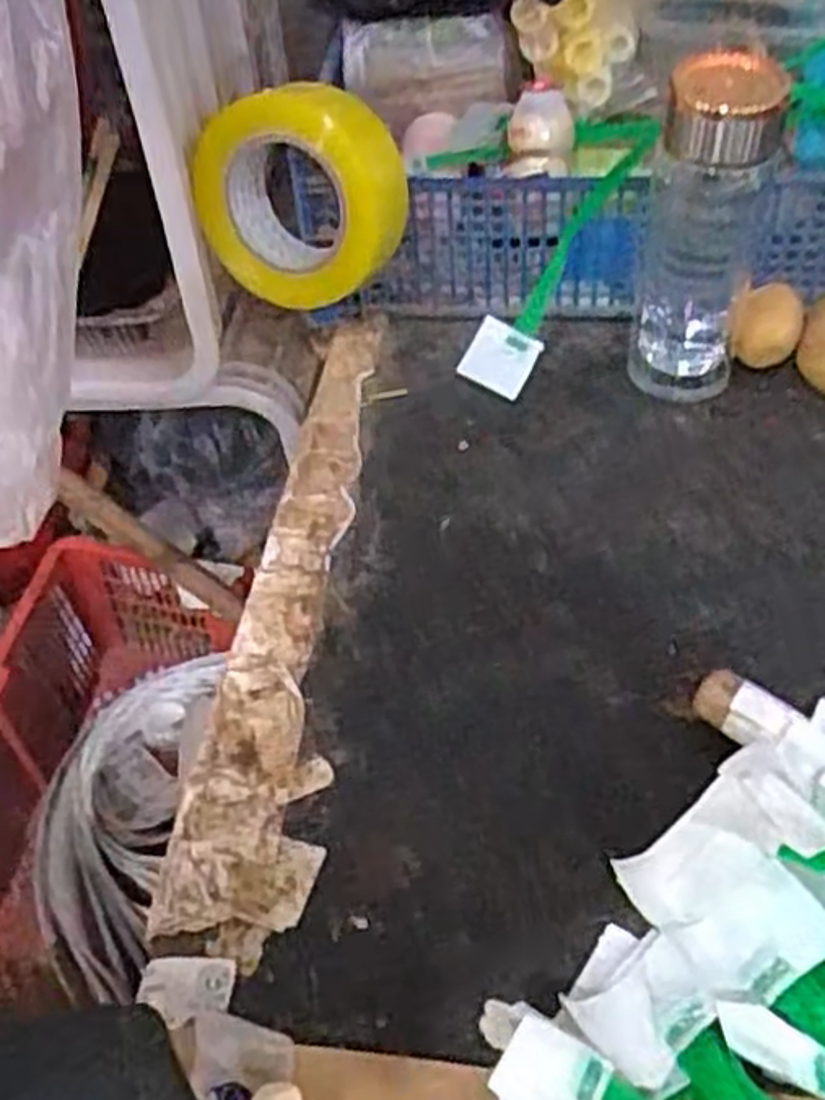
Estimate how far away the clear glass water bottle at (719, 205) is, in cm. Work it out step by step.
Edges: (738, 48), (671, 402)
Actual span ≈ 20.9 cm
Span in the image = √((738 − 671)² + (402 − 48)²) = 360 px
Focal length ≈ 1070 px
Depth = focal length × actual span / span in the image = 1070 × 20.9 / 360 = 62.1 cm
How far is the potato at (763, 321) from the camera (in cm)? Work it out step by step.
Edges: (768, 283), (768, 371)
Actual span ≈ 5.5 cm
Span in the image = 371 − 283 = 88 px
Depth = focal length × actual span / span in the image = 1070 × 5.5 / 88 = 66.9 cm
